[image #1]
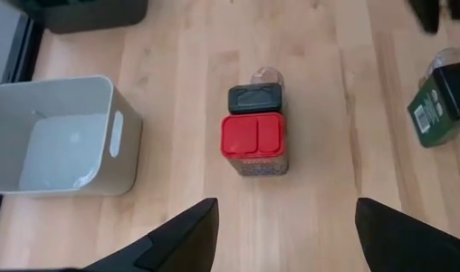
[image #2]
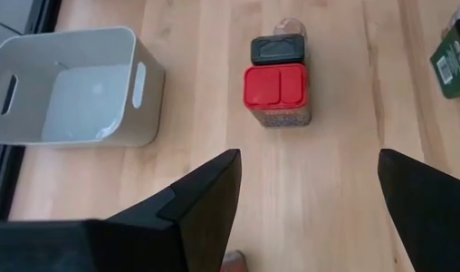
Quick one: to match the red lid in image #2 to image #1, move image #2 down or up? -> Down.
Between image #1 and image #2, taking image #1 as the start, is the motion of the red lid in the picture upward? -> Yes.
